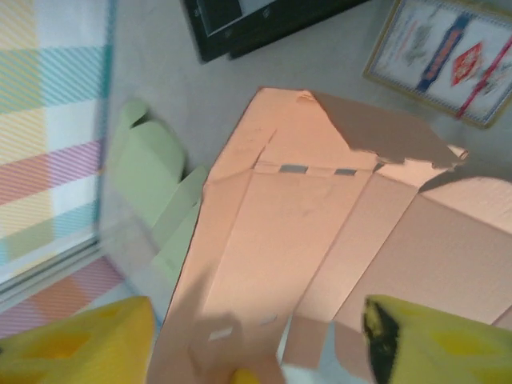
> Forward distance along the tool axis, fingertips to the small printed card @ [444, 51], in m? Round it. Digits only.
0.14
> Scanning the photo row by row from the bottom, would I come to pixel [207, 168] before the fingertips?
no
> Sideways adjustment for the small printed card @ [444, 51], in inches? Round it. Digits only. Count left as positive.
-5
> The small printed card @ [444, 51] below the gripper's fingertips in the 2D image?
no
